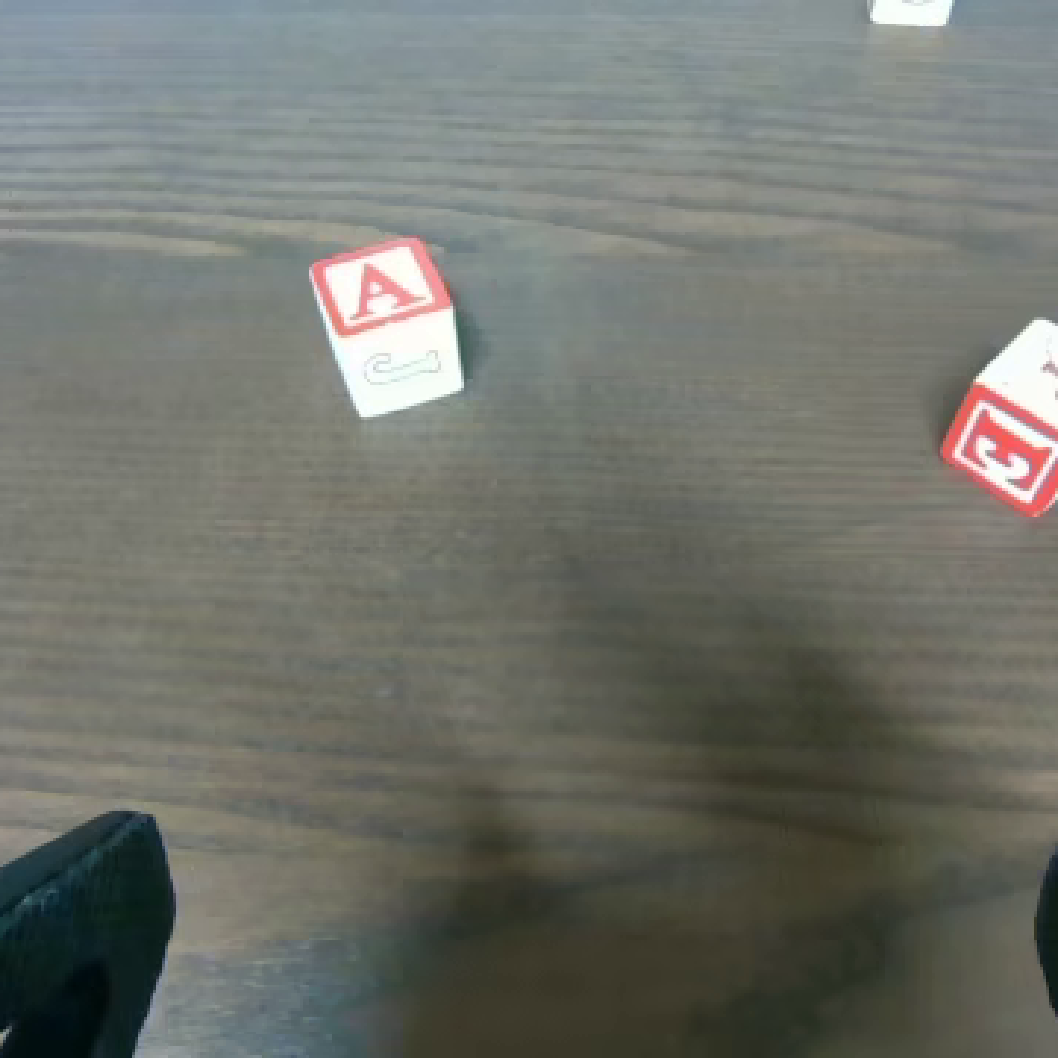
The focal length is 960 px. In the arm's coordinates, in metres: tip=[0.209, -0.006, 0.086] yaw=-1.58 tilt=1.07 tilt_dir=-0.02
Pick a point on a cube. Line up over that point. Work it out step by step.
Cube: pixel (1050, 395)
Going straight down, the gripper lands at: (583, 1016)
Offset right in the picture ≈ 0.107 m
Offset up in the picture ≈ 0.126 m
Picture right, in the arm's axes = (cos(yaw), sin(yaw)) = (cos(-1.58), sin(-1.58)) = (-0.009, -1.000)
Picture up, in the arm's axes = (-sin(yaw), cos(yaw)) = (1.000, -0.009)
Move = offset right × picture right + offset up × picture up = 0.107 × (-0.009, -1.000) + 0.126 × (1.000, -0.009) = (0.125, -0.108) m
New position = tip + move = (0.209, -0.006) + (0.125, -0.108) = (0.334, -0.114) m
Length of the move = √(0.125² + (-0.108)²) = 0.165 m
Lined up before moving (within 0.02 m)? 0.165 ≥ 0.02, so no
